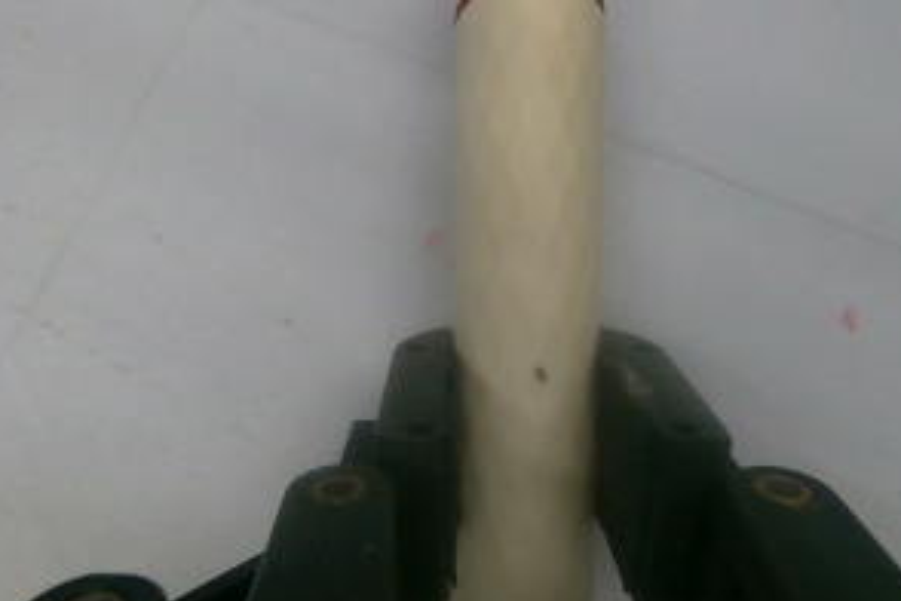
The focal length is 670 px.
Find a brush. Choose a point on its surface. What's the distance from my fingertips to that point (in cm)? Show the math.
Where the fingertips would meet: pixel (520, 406), depth: about 11.2 cm
Brush: pixel (525, 231), depth: about 8.6 cm
Forward = object depth - fingertip depth = 8.6 - 11.2 = -2.6 cm
Right of the fingertips: about -0.1 cm
Down from the fingertips: about -2.4 cm
Distance = sqrt(forward^2 + right^2 + down^2) = sqrt((-2.6)^2 + (-0.1)^2 + (-2.4)^2) = 3.5 cm
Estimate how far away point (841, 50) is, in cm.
13.3
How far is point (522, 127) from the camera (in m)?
0.085
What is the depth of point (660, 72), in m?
0.131
